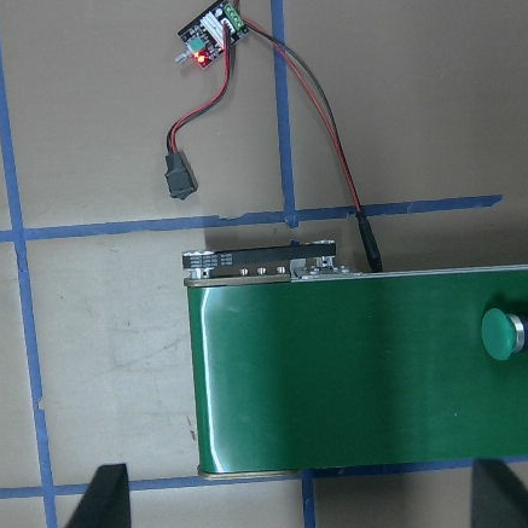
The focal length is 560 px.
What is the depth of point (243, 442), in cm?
43.6
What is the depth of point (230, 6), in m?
0.47
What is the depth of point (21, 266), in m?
0.49
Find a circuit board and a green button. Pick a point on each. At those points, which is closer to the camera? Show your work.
Circuit board: pixel (202, 34), depth ≈ 46.7 cm
Green button: pixel (499, 334), depth ≈ 41.5 cm
Comparison: 41.5 < 46.7
Answer: green button
